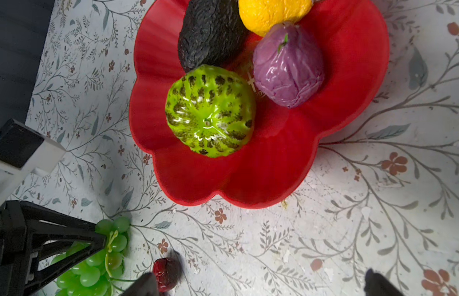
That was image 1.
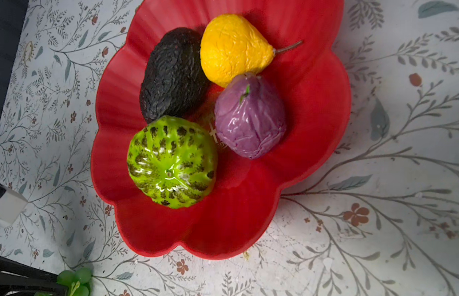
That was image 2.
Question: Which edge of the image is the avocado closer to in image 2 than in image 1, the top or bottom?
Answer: bottom

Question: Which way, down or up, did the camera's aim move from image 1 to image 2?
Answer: up

